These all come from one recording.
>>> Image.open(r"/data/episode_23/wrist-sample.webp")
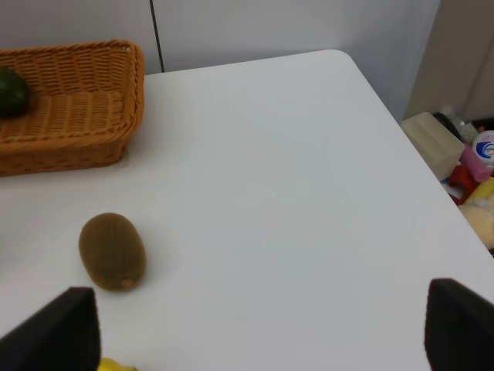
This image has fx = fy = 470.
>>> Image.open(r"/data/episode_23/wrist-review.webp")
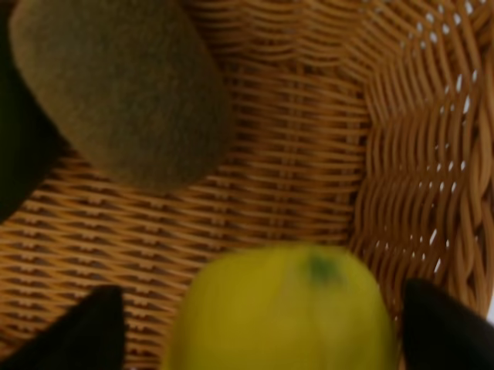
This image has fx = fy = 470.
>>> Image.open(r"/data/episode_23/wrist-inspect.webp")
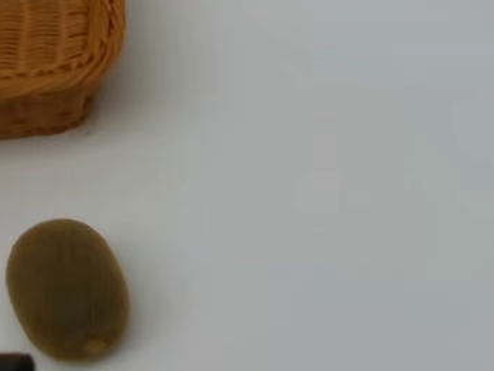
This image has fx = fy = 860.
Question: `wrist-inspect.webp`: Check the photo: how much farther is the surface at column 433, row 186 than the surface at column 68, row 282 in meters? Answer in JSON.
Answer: {"answer_m": 0.085}

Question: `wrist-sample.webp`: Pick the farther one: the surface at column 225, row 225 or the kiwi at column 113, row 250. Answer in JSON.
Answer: {"answer": "surface at column 225, row 225"}

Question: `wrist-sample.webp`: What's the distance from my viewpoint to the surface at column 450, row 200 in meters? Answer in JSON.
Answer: {"answer_m": 0.497}

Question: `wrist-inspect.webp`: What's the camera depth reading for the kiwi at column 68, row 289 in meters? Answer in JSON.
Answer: {"answer_m": 0.403}

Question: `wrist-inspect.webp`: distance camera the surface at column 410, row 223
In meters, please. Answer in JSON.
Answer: {"answer_m": 0.472}

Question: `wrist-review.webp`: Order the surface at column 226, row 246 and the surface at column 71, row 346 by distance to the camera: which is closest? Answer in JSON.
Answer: {"answer": "surface at column 71, row 346"}

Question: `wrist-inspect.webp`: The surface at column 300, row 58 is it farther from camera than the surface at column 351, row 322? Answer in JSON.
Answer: {"answer": true}

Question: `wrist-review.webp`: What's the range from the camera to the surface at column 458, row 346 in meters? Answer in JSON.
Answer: {"answer_m": 0.101}

